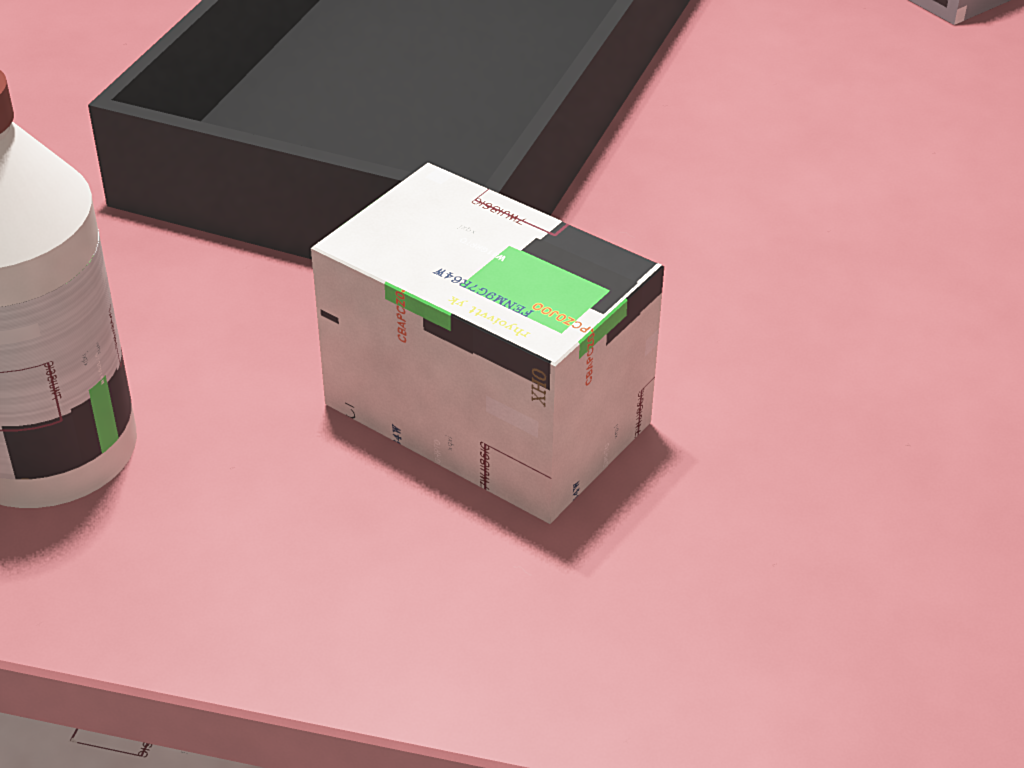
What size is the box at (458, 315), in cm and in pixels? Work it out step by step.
True size ≈ 14.5 cm
Edge pixels: (320, 242), (650, 418)
Apparent size = √((650 - 320)² + (418 - 242)²) = 374 px
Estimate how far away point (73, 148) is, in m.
0.803
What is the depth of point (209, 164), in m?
0.727
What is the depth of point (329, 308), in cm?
63.1
